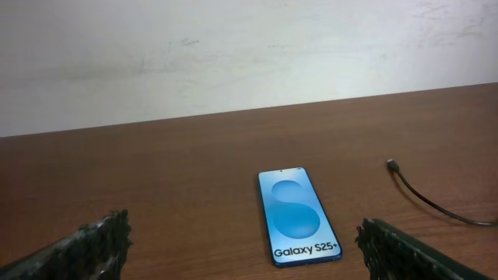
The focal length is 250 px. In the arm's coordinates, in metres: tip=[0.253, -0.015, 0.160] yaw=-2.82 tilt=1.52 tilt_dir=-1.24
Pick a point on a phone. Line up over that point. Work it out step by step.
Phone: pixel (305, 244)
Going straight down, the gripper lands: below the image
Offset right in the image: about 0.047 m
Offset up in the image: about 0.120 m
Image right, in the arm's axes = (cos(yaw), sin(yaw)) = (cos(-2.82), sin(-2.82)) = (-0.949, -0.316)
Image up, in the arm's axes = (-sin(yaw), cos(yaw)) = (0.316, -0.949)
Move = offset right * image right + offset up * image up = 0.047 * (-0.949, -0.316) + 0.120 * (0.316, -0.949) = (-0.007, -0.129) m
Target = tip + move = (0.253, -0.015) + (-0.007, -0.129) = (0.246, -0.144) m
Length of the move = sqrt((-0.007)^2 + (-0.129)^2) = 0.129 m
Lined up already (within 0.02 m)? 0.129 >= 0.02, so no
